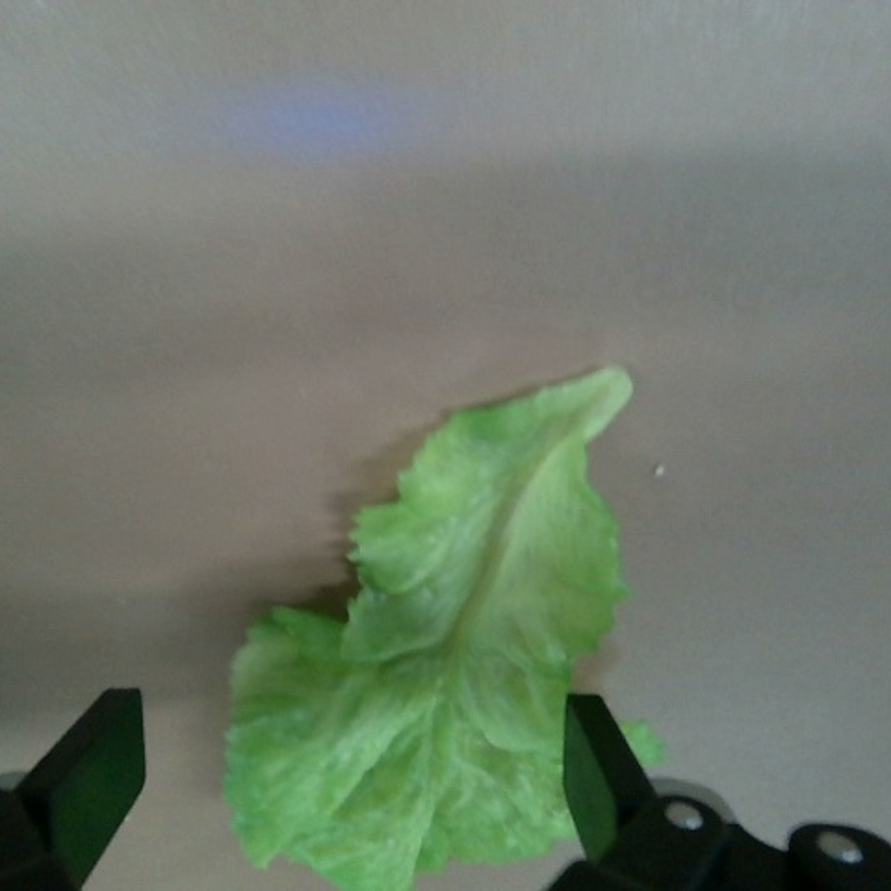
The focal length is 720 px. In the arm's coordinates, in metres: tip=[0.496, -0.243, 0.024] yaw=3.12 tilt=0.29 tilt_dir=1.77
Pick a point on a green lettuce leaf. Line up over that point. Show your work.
Green lettuce leaf: pixel (396, 734)
Going straight down, the gripper lands at: (359, 666)
Error right in the image ~ 0.009 m
Error up in the image ~ -0.024 m
Image right, in the arm's axes = (cos(yaw), sin(yaw)) = (cos(3.12), sin(3.12)) = (-1.000, 0.022)
Image up, in the arm's axes = (-sin(yaw), cos(yaw)) = (-0.022, -1.000)
Move = error right * image right + error up * image up = 0.009 * (-1.000, 0.022) + (-0.024) * (-0.022, -1.000) = (-0.008, 0.024) m
New position = tip + move = (0.496, -0.243) + (-0.008, 0.024) = (0.488, -0.219) m
Length of the move = sqrt((-0.008)**2 + 0.024**2) = 0.025 m
Lined up before moving (within 0.02 m)? 0.025 >= 0.02, so no
